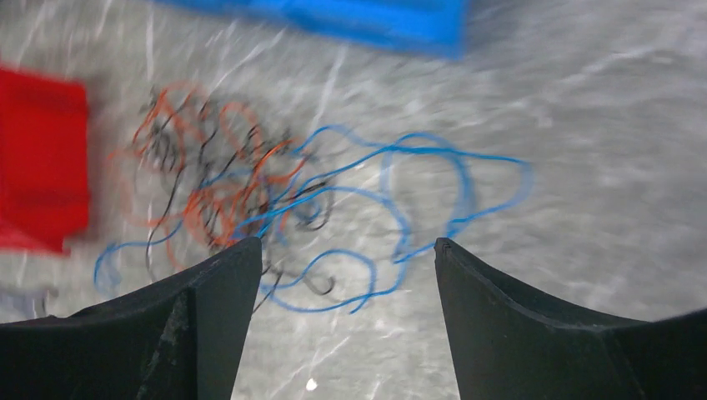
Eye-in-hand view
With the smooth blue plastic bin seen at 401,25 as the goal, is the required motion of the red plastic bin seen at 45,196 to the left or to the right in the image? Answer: Right
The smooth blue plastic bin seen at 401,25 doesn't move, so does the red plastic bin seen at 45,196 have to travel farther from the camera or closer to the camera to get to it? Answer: Closer
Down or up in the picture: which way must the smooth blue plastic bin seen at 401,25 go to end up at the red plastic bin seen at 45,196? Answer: Down
